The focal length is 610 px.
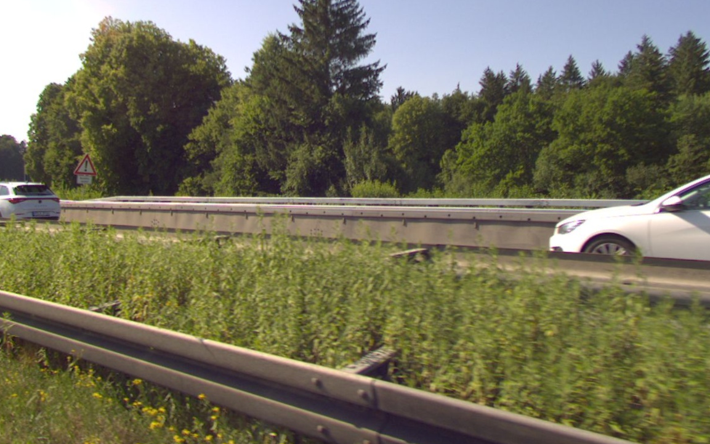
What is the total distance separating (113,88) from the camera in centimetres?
6143

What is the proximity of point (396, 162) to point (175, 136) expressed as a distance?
30.4 meters

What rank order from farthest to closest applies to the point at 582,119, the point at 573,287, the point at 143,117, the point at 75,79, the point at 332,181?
the point at 582,119 → the point at 75,79 → the point at 143,117 → the point at 332,181 → the point at 573,287

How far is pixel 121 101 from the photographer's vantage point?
201 feet

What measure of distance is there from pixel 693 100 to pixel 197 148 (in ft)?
192

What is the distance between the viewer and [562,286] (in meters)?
2.60

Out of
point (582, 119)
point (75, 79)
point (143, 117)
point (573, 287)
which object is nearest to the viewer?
point (573, 287)

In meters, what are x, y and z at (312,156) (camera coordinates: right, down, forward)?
(-2.68, -3.98, 37.79)

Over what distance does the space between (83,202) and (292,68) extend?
81.3 ft

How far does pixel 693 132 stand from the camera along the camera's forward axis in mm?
75019

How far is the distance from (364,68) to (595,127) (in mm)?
40641

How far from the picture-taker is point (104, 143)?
202ft

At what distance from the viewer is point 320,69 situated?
38.7 meters

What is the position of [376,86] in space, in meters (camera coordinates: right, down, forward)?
(1.39, -9.03, 41.95)

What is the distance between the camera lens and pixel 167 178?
2457 inches

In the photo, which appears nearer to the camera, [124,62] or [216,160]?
[216,160]

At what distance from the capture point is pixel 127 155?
67.4m

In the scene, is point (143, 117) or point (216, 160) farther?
point (143, 117)

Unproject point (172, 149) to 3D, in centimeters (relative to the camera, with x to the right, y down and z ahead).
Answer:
(-1801, -689, 5882)

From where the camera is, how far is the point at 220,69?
70.2m

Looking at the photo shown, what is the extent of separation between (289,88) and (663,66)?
61915mm

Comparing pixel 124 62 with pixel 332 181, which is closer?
pixel 332 181

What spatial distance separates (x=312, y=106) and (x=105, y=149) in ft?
106
